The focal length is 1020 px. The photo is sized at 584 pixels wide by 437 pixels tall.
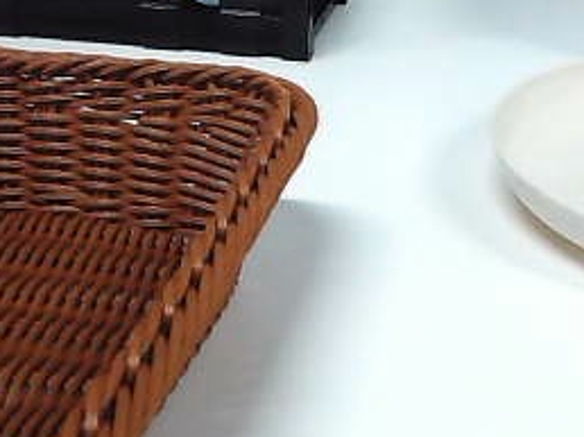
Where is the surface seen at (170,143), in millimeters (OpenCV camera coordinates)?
(-44, -27, 380)

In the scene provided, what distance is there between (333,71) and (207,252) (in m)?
0.30

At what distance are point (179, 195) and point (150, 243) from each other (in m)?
0.02

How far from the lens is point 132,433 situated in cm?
23.1

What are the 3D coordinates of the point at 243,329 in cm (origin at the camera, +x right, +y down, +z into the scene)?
(-1.6, 3.7, 34.3)

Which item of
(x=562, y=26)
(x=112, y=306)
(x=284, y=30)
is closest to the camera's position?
(x=112, y=306)

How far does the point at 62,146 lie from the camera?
0.39 meters

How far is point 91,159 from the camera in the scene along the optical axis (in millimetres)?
391

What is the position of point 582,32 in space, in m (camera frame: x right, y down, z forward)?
(0.173, -0.110, 0.606)

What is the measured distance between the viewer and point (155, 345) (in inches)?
9.56

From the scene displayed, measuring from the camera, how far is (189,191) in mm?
384

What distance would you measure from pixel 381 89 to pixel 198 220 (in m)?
0.18

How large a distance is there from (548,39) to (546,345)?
1.013ft

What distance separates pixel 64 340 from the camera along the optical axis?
1.094ft

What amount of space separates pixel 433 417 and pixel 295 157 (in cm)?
9.3

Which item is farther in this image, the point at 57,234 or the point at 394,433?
the point at 57,234

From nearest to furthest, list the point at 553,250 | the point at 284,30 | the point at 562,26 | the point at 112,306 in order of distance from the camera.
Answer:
the point at 112,306, the point at 553,250, the point at 284,30, the point at 562,26

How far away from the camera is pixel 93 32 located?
0.59 m

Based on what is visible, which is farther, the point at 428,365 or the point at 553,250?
the point at 553,250

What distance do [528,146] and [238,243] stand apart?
7.58 inches

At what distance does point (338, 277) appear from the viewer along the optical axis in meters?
0.37

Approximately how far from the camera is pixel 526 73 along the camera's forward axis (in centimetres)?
54.7

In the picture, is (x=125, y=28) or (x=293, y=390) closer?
(x=293, y=390)
